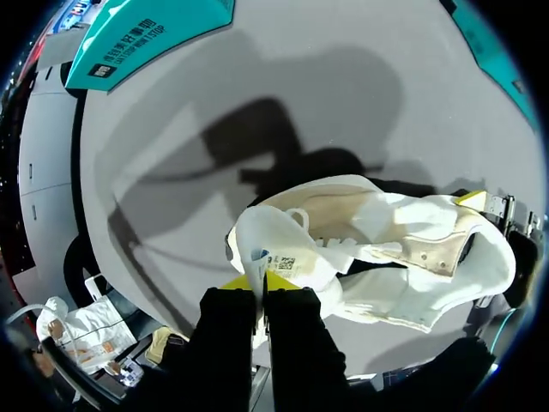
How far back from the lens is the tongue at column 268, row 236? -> Roughly 12.1 centimetres from the viewpoint.
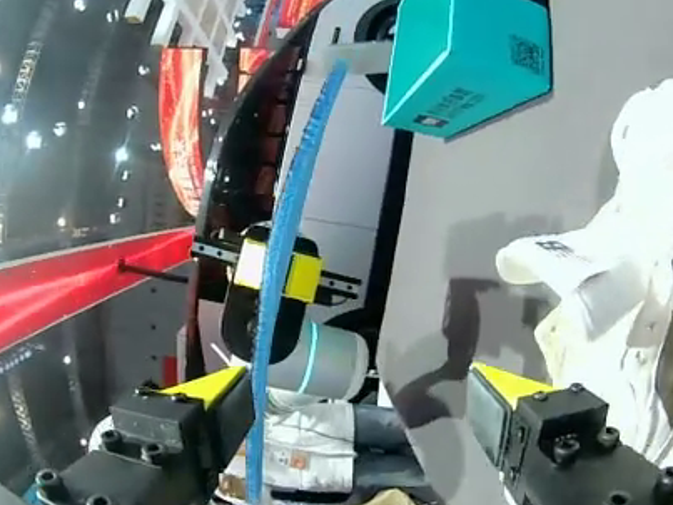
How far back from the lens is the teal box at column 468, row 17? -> Roughly 31.3 centimetres from the viewpoint.
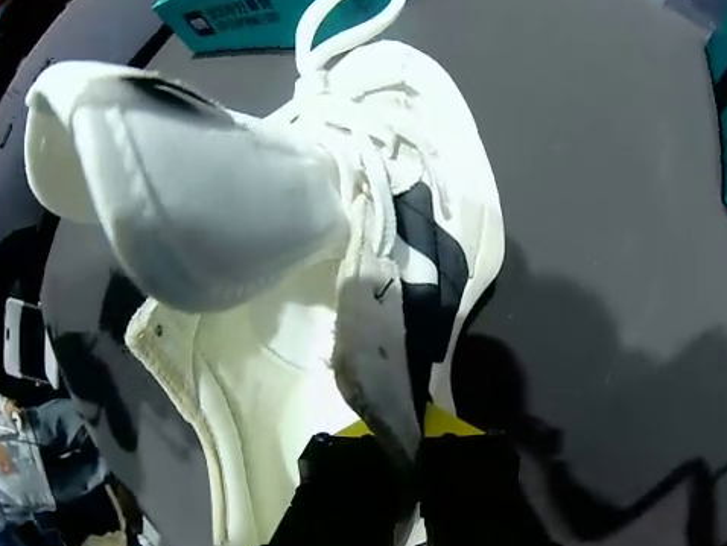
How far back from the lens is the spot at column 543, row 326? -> Roughly 18.1 centimetres from the viewpoint.
